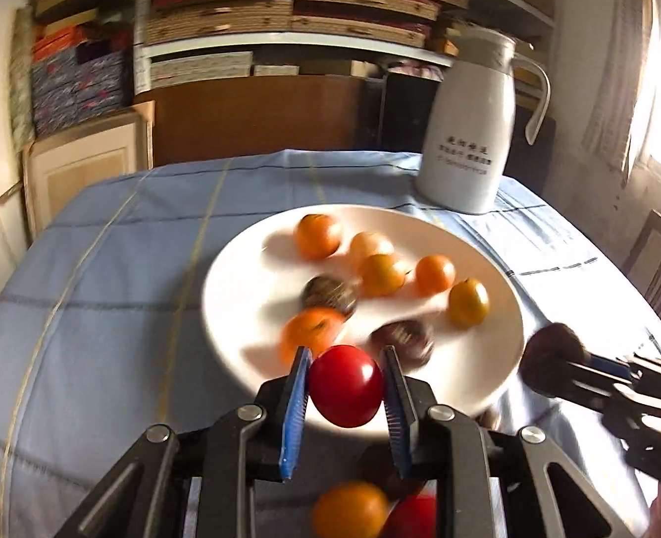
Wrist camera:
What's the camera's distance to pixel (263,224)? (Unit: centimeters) approximately 28.9 centimeters
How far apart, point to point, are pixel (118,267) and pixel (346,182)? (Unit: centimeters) approximately 35.8 centimeters
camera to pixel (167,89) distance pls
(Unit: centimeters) approximately 86.1 centimeters
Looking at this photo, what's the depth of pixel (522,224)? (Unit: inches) approximately 17.1 inches
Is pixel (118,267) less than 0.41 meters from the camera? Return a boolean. true
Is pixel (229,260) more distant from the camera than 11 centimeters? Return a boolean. true
